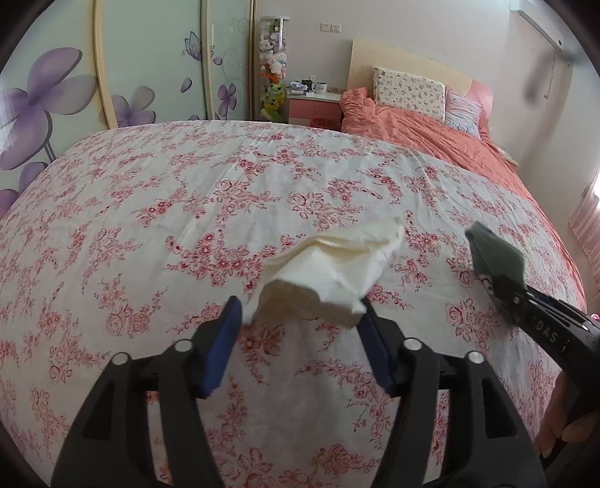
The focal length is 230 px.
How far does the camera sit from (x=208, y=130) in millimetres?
332

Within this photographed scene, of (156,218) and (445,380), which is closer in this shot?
(445,380)

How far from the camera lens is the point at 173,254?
0.16 meters

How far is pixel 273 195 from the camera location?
0.22 meters

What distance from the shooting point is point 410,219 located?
212mm

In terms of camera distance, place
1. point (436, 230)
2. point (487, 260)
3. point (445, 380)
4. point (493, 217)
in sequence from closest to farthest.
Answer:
point (445, 380)
point (487, 260)
point (436, 230)
point (493, 217)

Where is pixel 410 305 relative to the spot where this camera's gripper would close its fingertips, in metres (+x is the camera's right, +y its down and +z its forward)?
(0.081, 0.009, 0.019)

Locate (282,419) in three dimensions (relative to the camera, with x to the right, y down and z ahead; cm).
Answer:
(-0.9, 9.3, 9.8)

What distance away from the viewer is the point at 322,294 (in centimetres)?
9.8

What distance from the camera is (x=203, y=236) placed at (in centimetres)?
17.7

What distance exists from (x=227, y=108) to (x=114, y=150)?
1.46m

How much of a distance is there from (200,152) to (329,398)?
30.9cm

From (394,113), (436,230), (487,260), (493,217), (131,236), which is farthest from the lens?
(394,113)

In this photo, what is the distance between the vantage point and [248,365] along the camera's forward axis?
4.60 inches

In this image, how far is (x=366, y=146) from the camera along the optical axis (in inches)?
12.60

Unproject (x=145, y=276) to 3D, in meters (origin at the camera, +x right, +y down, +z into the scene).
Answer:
(-0.117, 0.024, 0.147)

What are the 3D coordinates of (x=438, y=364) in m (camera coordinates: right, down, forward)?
(0.047, 0.040, 0.060)

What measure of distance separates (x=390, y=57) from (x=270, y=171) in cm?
202.5

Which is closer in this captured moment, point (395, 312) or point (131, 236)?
point (395, 312)

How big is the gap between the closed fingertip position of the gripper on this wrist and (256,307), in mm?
26

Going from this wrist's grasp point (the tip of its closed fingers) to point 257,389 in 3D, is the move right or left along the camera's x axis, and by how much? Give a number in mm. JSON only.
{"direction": "left", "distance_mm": 23}

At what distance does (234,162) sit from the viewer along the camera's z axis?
25.5 centimetres

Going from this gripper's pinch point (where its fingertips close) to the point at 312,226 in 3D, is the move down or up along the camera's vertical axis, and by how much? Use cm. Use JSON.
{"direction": "up", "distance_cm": 5.1}

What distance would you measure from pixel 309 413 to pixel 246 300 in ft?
0.27

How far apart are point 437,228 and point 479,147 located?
1.82m

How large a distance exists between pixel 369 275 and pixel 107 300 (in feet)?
0.61
